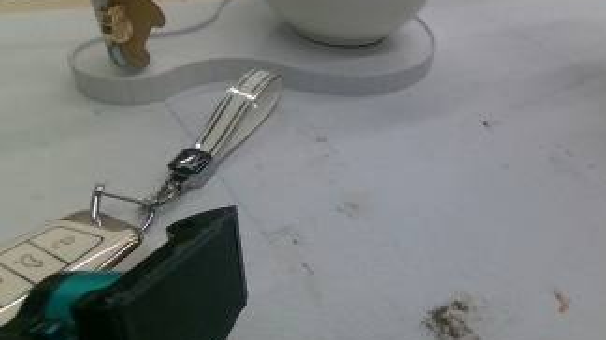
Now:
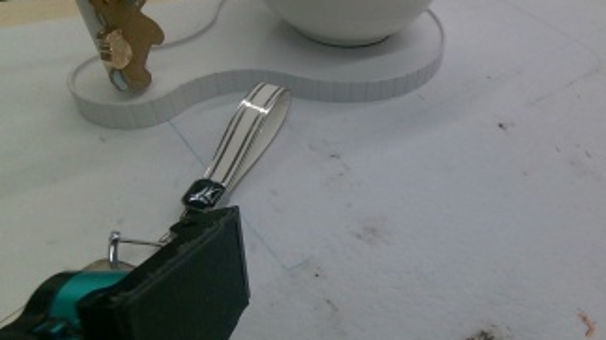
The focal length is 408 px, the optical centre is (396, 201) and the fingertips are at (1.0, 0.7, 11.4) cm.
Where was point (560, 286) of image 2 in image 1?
[535, 266]
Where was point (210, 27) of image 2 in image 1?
[211, 22]
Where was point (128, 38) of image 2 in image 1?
[129, 15]
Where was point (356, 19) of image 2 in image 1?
[350, 17]
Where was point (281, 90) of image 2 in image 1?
[273, 76]
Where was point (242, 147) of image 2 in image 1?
[231, 124]
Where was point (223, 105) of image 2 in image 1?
[217, 90]
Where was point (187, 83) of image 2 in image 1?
[184, 66]
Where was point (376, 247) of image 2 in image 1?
[356, 220]
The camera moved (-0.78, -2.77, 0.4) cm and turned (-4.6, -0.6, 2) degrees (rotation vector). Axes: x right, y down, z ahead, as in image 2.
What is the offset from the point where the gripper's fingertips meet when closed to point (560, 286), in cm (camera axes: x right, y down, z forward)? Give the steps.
In image 1: (535, 266)
Lens distortion: small
Without the rotation = (535, 266) rotated by (4.6, 0.6, -2) degrees = (540, 228)
Shift in y = 228 - 286 = -58 px
Pixels from centre = 228 - 201 = 27 px
Depth = (focal length × move down - pixels from centre × move ahead) / shift = (408 × (-2.77) - 27 × 0.4) / (-58) = (-1130.16 - 10.8) / (-58) = -1140.96 / (-58) = 19.7 cm
Right of the camera = (x - centre x) × depth / focal length = (560 - 396) × 19.7 / 408 = 7.9 cm
Down from the camera = (y - centre y) × depth / focal length = (286 - 201) × 19.7 / 408 = 4.1 cm
Offset = (right, down, depth) - fingertips = (7.9, 4.1, 19.7) - (1.0, 0.7, 11.4) = (6.9, 3.4, 8.3) cm
Between the fingers? no
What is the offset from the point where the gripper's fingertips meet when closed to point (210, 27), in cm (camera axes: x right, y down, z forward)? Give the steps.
In image 1: (211, 22)
Lens distortion: small
Without the rotation = (211, 22) rotated by (4.6, 0.6, -2) degrees = (202, -11)
Shift in y = -11 - 27 = -38 px
Pixels from centre = -11 - 201 = -212 px
Depth = (focal length × move down - pixels from centre × move ahead) / shift = (408 × (-2.77) - (-212) × 0.4) / (-38) = (-1130.16 - (-84.8)) / (-38) = -1045.36 / (-38) = 27.5 cm
Right of the camera ≈ -12.8 cm
Down from the camera ≈ -12.0 cm
Offset = (right, down, depth) - fingertips = (-12.8, -12.0, 27.5) - (1.0, 0.7, 11.4) = (-13.8, -12.7, 16.1) cm
Between the fingers? no
